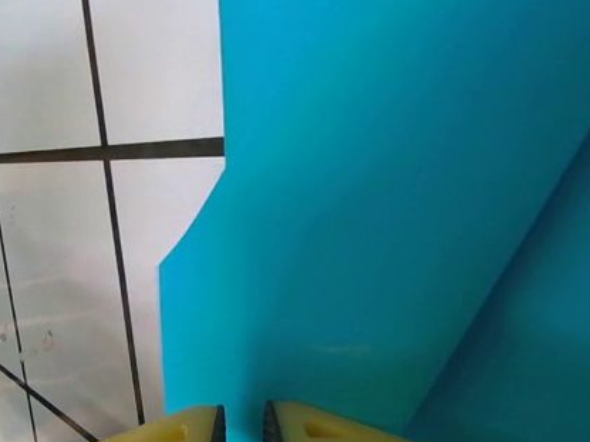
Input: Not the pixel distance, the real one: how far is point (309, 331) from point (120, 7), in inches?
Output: 3.7
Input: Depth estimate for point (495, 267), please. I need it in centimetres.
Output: 6.9
